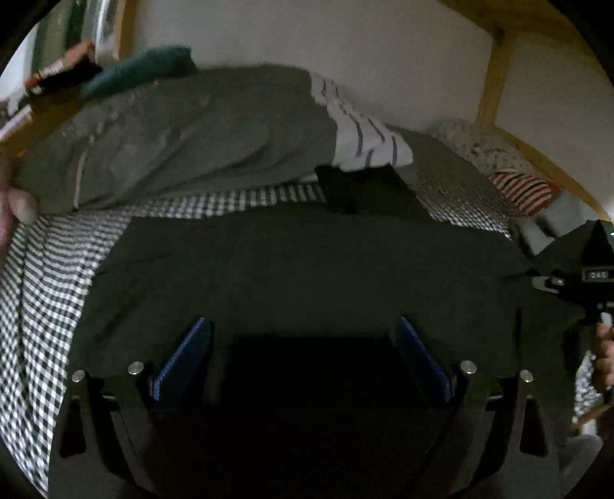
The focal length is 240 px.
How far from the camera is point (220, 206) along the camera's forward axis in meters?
0.315

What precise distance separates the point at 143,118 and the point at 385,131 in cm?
50.4

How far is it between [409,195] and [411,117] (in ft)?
3.379

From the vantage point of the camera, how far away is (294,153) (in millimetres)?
367

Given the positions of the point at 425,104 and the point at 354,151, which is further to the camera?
the point at 425,104

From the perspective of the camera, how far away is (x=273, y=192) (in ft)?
1.169

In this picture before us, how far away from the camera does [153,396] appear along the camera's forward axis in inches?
2.05

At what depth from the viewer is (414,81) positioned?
2.810ft

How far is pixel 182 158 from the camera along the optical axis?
31.3 centimetres

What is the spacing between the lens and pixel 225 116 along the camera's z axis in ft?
1.147

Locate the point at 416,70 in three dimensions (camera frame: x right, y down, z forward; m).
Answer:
(0.556, -0.909, 0.811)

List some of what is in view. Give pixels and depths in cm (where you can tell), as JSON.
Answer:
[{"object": "grey duvet", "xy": [192, 134], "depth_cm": 31.7}, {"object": "large dark garment", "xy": [307, 269]}, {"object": "teal cushion", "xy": [138, 69]}, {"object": "checked bedsheet", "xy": [46, 292]}, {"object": "striped pillow", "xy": [361, 138], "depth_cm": 39.9}]

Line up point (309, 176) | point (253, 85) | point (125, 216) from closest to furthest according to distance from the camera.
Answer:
1. point (125, 216)
2. point (309, 176)
3. point (253, 85)

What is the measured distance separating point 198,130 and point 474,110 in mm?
1473

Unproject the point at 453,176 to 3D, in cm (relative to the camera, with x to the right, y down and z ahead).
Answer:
(44.0, -22.7, 57.5)

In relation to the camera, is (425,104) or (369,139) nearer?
(369,139)

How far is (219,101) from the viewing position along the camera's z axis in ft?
1.349

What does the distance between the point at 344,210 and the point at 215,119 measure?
284 millimetres
